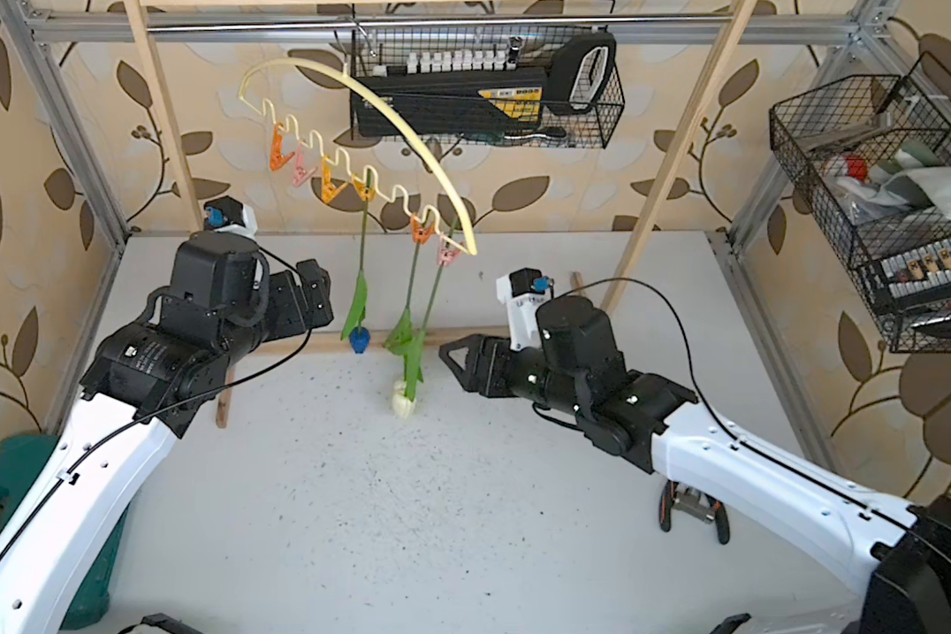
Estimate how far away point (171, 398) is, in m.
0.46
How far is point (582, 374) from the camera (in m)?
0.63
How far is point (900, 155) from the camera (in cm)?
77.0
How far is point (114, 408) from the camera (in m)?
0.46
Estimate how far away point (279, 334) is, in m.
0.64
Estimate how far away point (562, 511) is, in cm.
89.8
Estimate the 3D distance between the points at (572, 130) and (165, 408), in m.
0.69
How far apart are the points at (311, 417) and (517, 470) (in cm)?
31.9
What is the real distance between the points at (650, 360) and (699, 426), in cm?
52.6
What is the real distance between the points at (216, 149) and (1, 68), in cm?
32.9
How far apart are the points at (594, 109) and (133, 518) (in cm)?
87.6
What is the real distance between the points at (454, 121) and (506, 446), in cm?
47.2
